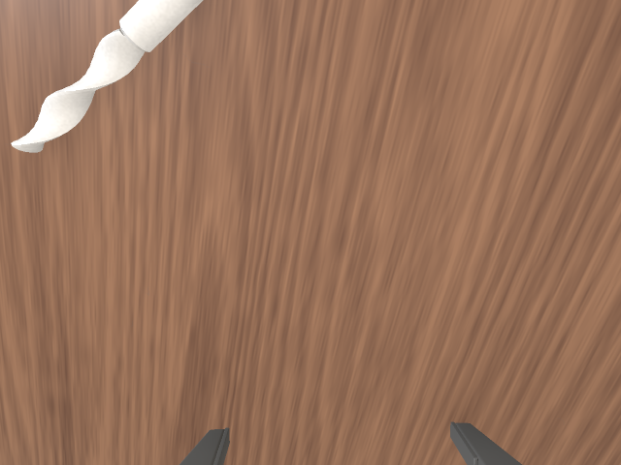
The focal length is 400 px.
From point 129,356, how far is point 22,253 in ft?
0.142

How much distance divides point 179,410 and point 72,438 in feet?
0.148

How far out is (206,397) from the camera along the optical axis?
12.6 centimetres

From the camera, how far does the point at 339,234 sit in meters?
0.102

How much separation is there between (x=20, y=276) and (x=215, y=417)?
74 millimetres

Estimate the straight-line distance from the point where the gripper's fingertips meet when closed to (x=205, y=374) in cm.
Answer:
4.4

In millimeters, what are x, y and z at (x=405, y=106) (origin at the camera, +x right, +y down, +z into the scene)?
(22, -29, 90)

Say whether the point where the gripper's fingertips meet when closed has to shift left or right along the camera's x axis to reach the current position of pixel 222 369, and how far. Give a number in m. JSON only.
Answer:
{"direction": "left", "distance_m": 0.036}

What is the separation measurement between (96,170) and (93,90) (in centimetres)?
2.2

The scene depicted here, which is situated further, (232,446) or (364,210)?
(232,446)

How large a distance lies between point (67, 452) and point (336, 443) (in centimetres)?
9.8

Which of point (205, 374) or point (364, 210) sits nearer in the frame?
point (364, 210)

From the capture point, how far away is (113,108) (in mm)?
98

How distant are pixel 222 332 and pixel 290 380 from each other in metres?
0.025

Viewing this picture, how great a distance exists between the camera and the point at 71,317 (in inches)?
4.77

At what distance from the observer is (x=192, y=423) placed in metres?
0.130

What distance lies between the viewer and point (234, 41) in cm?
9.0

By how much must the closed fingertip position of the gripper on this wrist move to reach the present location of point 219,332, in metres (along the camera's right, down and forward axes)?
(-0.036, -0.028, 0.002)

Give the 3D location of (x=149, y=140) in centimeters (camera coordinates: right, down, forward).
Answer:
(-4.0, -2.3, 10.0)

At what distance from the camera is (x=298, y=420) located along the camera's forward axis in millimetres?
125

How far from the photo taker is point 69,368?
0.421ft

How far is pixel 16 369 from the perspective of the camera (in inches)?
5.17

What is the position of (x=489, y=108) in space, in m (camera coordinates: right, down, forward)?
(0.040, -0.028, 0.088)
